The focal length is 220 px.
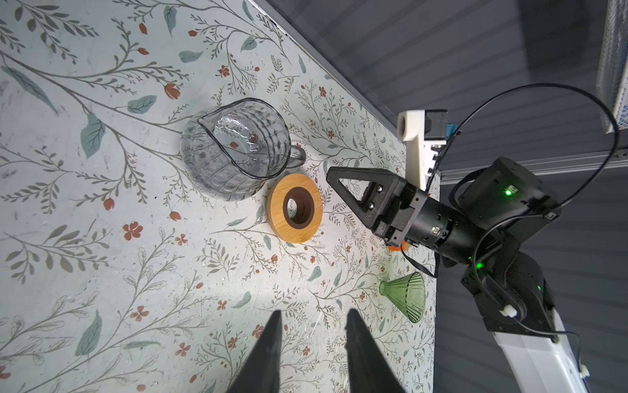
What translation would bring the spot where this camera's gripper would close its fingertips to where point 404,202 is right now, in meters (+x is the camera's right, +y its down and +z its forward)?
(0.102, -0.045, 0.154)

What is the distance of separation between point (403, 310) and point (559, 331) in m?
0.246

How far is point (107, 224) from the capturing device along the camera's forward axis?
0.697 ft

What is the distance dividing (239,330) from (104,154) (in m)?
0.242

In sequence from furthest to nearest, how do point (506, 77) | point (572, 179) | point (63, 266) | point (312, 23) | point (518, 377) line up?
1. point (572, 179)
2. point (506, 77)
3. point (312, 23)
4. point (518, 377)
5. point (63, 266)

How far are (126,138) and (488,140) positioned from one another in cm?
80.5

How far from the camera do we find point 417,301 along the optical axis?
0.493 meters

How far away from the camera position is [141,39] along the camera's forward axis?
237 mm

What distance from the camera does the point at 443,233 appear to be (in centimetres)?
26.2

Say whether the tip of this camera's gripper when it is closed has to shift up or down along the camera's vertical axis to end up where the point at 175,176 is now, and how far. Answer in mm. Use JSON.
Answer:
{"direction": "up", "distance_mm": 72}

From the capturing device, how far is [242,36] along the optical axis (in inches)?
12.46

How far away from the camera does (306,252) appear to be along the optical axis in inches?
14.79

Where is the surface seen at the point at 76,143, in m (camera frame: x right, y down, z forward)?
(-0.218, -0.045, 0.201)

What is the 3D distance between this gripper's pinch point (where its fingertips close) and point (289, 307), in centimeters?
27.9

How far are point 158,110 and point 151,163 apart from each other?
0.056 meters

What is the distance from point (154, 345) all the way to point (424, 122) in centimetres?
36.6

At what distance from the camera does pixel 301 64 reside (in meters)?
0.389

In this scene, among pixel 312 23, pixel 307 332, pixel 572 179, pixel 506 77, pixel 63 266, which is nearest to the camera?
pixel 63 266

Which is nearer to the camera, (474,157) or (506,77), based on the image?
(506,77)

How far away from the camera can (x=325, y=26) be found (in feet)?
1.310

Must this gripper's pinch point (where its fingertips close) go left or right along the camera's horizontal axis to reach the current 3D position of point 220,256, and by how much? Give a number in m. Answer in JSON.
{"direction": "left", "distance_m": 0.118}

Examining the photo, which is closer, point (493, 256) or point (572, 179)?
point (493, 256)

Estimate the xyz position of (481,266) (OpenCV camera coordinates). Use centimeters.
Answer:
(18.8, 7.4, 24.7)

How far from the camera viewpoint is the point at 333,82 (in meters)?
0.444

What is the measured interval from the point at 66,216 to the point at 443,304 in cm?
95.5

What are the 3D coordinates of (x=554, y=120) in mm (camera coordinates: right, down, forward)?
(556, -165, 508)
